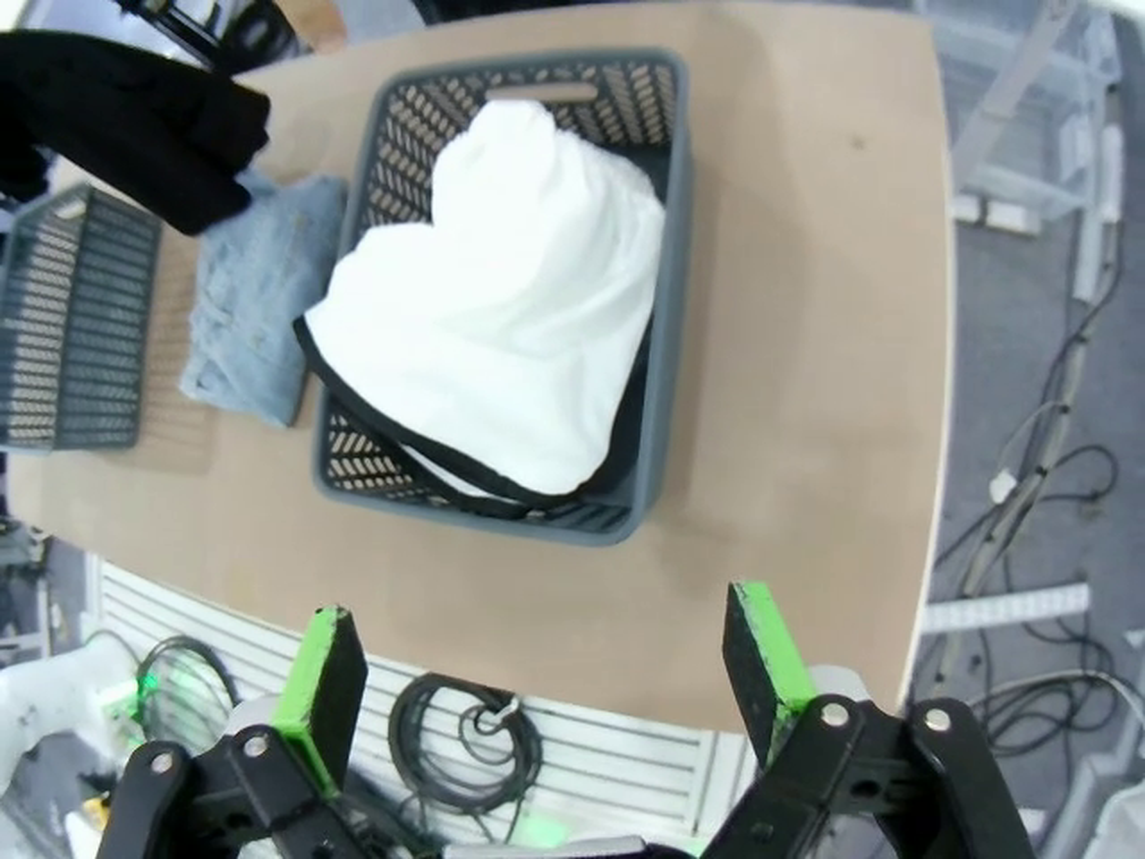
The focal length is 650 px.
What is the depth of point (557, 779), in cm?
63.3
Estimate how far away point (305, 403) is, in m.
0.562
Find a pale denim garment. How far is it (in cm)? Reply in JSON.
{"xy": [269, 260], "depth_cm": 51.2}
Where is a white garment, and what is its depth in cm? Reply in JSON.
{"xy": [487, 326], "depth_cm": 34.9}
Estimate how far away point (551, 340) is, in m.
0.371
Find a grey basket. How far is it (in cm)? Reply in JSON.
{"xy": [81, 251], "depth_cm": 52.7}
